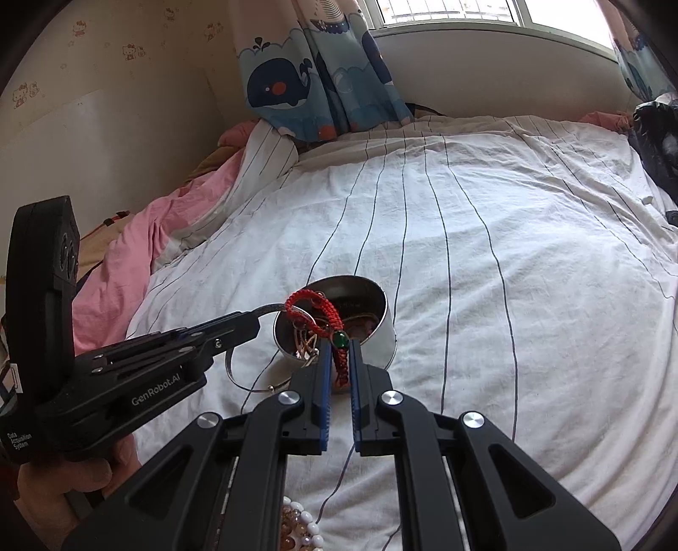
### The spot at pixel column 182, row 299 from the spot at pixel column 422, row 247, distance? [inches] Leave out the unit.
13.6

### The spot at pixel column 159, row 146 vs the spot at pixel column 422, row 247: how much deeper into the scene is the first? [inches] Leave out the unit.
17.4

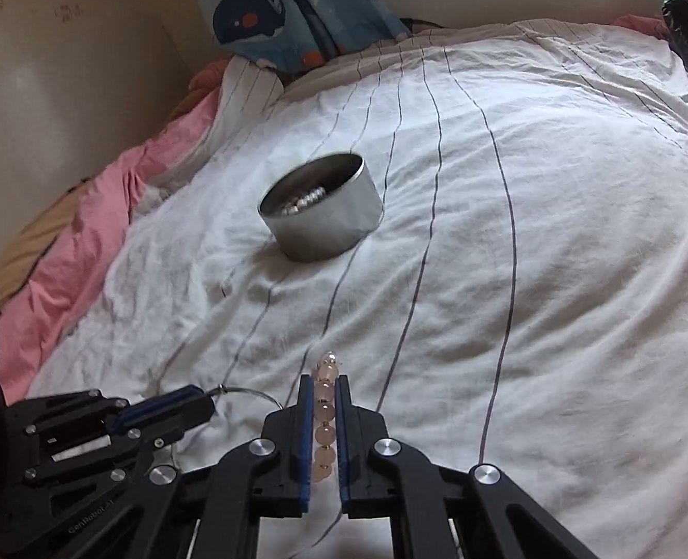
### The spot at pixel column 567, row 205 from the spot at pixel column 156, row 103, distance? [inches] Leave out the unit.
50.4

### The spot at pixel column 85, row 128 vs the spot at pixel column 584, row 366: how much deeper into the scene is the first? [inches] Leave out the unit.
22.7

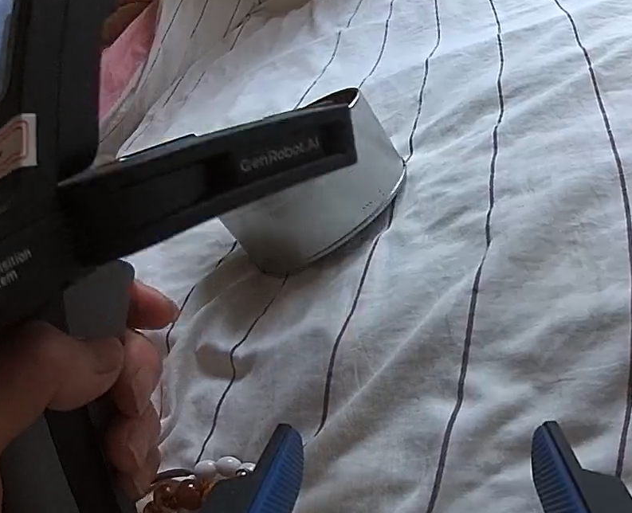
### The spot at pixel column 201, row 148 from the spot at pixel column 496, row 481, distance? [inches] Leave out the unit.
4.7

### The spot at pixel column 397, row 135 vs the spot at pixel column 253, row 304: how much deeper into the scene is the first? [inches] Leave out the unit.
2.0

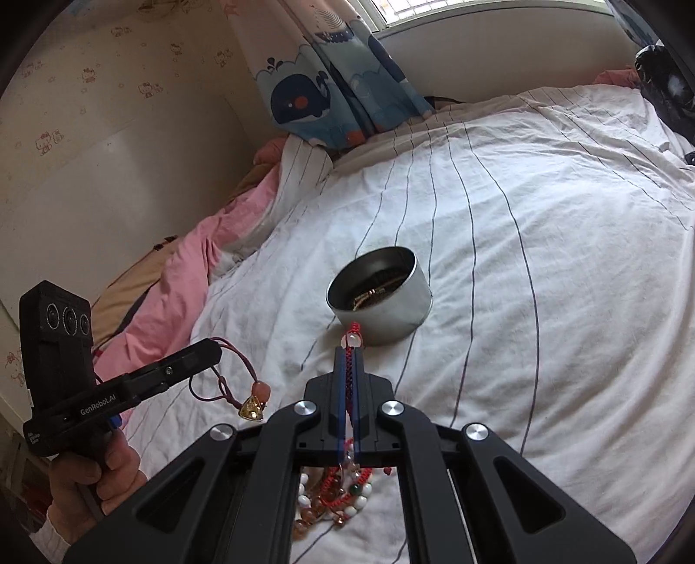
### The spot at pixel column 515, row 197 from the spot at pixel column 355, row 65, distance? [inches] Leave out the unit.
31.1

### The spot at pixel column 122, row 324 vs the spot at pixel column 141, row 371: how much deeper into the scene is the first? [inches] Leave out the unit.
12.9

